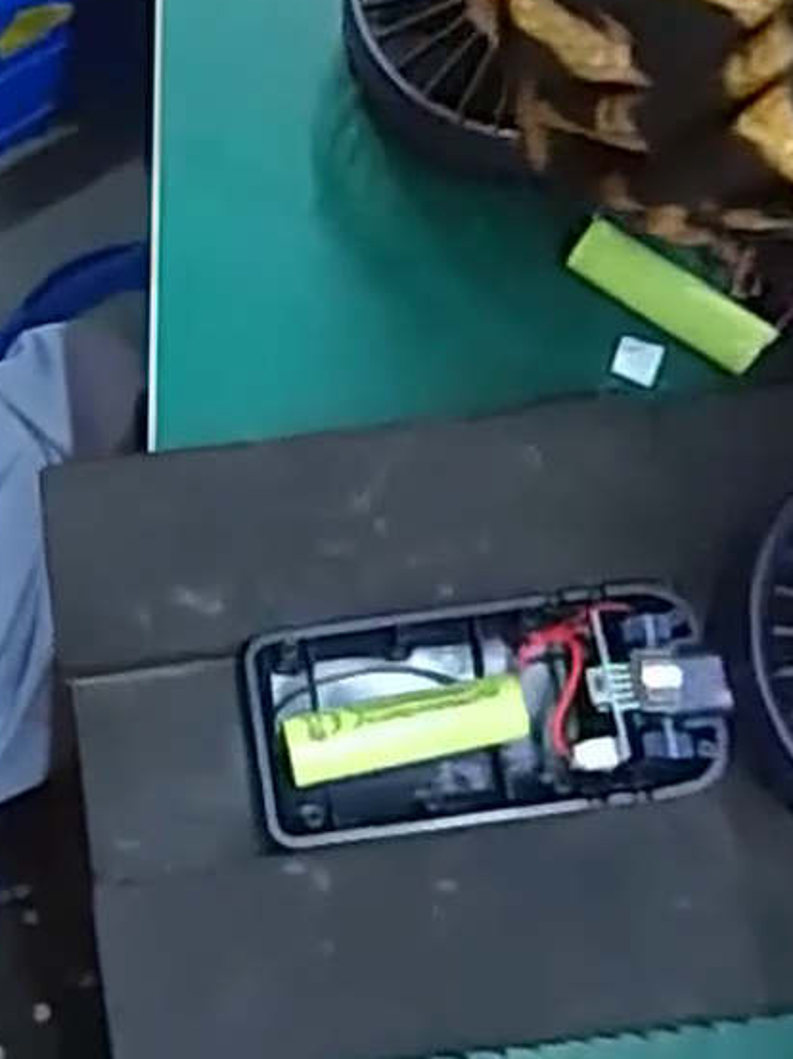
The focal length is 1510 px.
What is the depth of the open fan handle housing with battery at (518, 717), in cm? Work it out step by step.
Endpoints: (249, 747), (725, 678)
Physical size ≈ 10.0 cm
Size in pixels = √((725 - 249)² + (747 - 678)²) = 481 px
Distance = focal length × physical size / size in pixels = 1510 × 10.0 / 481 = 31.4 cm
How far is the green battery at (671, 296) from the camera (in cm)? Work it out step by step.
Endpoints: (577, 238), (759, 355)
Physical size ≈ 5.2 cm
Size in pixels = √((759 - 577)² + (355 - 238)²) = 216 px
Distance = focal length × physical size / size in pixels = 1510 × 5.2 / 216 = 36.4 cm
